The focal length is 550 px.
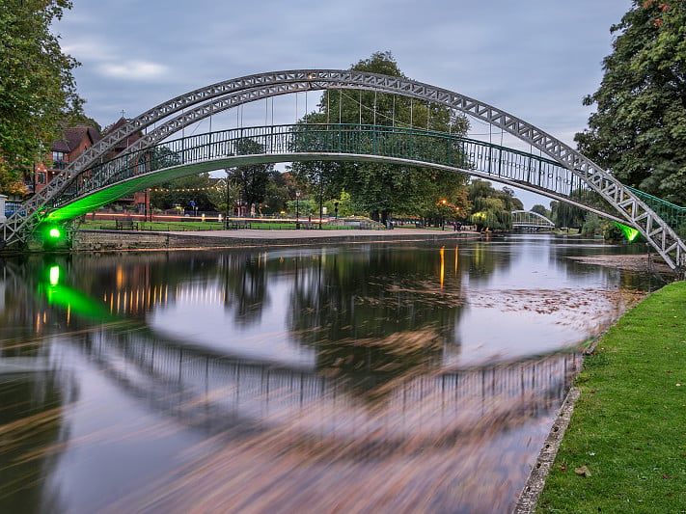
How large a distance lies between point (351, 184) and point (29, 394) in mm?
53992

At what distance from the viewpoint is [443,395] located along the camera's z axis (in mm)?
6625

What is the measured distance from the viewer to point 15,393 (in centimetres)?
661

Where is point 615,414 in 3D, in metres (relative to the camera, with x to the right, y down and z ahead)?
(2.65, 1.53, 5.33)

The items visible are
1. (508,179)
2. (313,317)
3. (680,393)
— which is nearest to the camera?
(680,393)

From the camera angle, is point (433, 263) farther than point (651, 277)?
Yes

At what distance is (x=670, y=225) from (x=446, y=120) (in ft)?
148

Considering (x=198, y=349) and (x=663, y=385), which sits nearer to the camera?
(x=663, y=385)

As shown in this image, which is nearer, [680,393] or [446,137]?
[680,393]

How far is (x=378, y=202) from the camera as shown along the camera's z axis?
59.6 metres

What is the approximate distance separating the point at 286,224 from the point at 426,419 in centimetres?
6349

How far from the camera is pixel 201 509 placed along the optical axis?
4008 millimetres

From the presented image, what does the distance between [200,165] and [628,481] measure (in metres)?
28.0

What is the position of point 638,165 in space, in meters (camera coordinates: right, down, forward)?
(13.67, -4.25, 25.32)

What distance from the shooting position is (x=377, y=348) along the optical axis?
9.04 metres

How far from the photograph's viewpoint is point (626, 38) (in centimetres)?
2725

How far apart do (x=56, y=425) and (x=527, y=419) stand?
15.8 ft

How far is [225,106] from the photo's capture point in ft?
91.8

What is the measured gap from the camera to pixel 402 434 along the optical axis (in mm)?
5407

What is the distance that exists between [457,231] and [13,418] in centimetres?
7372

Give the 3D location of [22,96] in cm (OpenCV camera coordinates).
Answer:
(-1253, -627, 2190)

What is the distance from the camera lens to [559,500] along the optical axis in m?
3.74

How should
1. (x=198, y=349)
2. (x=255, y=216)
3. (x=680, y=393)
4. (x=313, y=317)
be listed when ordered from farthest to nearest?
(x=255, y=216), (x=313, y=317), (x=198, y=349), (x=680, y=393)
